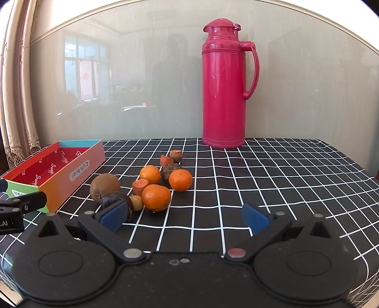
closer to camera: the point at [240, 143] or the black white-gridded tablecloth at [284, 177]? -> The black white-gridded tablecloth at [284, 177]
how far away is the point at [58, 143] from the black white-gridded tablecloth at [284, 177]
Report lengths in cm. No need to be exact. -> About 59 centimetres
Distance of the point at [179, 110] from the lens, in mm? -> About 578 millimetres
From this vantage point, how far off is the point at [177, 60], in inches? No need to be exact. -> About 20 inches
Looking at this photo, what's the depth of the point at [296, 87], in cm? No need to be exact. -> About 50 centimetres
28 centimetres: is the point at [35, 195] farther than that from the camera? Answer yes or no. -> No
